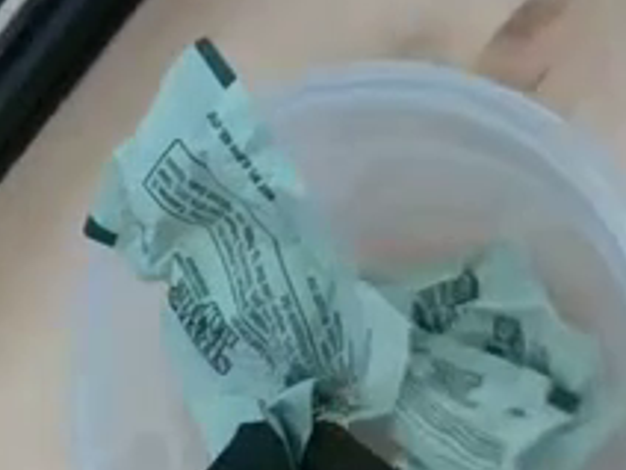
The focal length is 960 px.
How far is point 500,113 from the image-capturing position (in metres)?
0.16

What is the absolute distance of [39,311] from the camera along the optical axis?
0.28 m

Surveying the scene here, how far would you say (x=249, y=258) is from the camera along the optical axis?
0.362 feet

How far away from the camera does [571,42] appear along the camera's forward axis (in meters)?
0.24

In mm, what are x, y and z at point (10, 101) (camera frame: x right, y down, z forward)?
(-93, -41, 289)

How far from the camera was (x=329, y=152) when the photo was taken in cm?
17.7

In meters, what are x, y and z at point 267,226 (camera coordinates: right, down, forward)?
(-0.006, -0.001, 0.110)

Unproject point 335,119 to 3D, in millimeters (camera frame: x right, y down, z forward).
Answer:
(3, -20, 171)

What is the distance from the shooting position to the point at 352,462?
0.306 ft

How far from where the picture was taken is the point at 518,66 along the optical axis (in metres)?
0.25

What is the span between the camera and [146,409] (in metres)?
0.18

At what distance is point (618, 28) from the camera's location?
0.792 feet

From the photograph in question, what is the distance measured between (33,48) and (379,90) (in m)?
0.16
